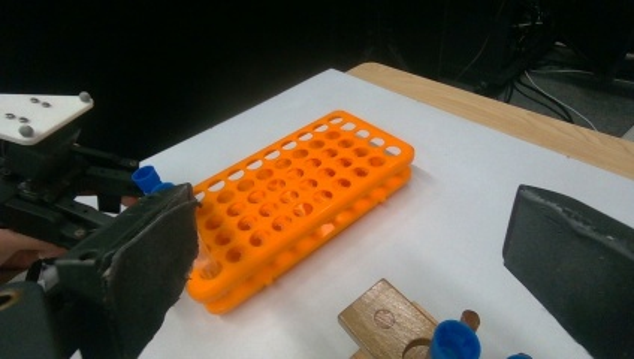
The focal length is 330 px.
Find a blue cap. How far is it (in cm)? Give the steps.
Location: (455, 340)
Opposite edges: (432, 339), (477, 339)
Apparent size = 477 - 432 = 45 px
True size ~ 1.6 cm
Distance from the camera = focal length * true size / apparent size = 330 * 1.6 / 45 = 11.7 cm
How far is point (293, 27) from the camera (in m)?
1.298
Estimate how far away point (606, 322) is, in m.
0.063
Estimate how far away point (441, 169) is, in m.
0.366
